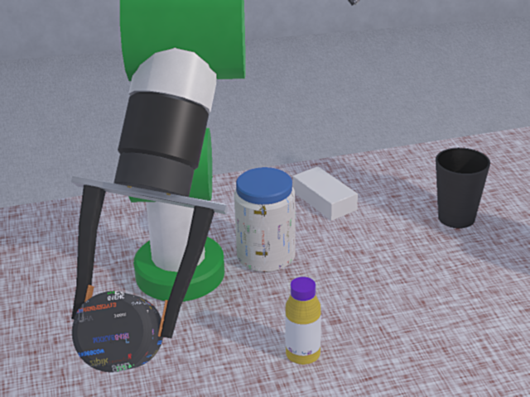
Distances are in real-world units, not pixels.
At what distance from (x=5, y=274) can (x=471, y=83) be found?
7.842 ft

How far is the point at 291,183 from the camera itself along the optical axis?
1.243 meters

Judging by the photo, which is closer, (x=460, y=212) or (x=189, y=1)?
(x=189, y=1)

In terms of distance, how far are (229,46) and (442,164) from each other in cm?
66.1

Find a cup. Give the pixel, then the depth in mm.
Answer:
(460, 187), 1317 mm

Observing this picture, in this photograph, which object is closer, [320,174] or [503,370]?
[503,370]

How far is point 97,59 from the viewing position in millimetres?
3606

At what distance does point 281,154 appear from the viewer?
2.952 m

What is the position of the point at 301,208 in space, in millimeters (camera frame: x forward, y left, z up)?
(1421, -55, -15)

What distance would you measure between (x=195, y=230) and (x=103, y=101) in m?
2.595

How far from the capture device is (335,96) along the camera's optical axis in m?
3.288

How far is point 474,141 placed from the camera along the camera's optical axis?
5.198ft

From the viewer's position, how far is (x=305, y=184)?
1421 millimetres

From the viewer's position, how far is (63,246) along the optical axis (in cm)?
134.9

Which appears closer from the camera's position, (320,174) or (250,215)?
(250,215)

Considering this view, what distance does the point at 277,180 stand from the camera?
4.093 feet

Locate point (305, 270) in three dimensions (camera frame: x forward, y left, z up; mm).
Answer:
(1289, -56, -100)

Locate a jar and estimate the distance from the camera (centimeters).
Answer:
[265, 219], 123.2 centimeters

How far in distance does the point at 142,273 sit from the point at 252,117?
1971 millimetres
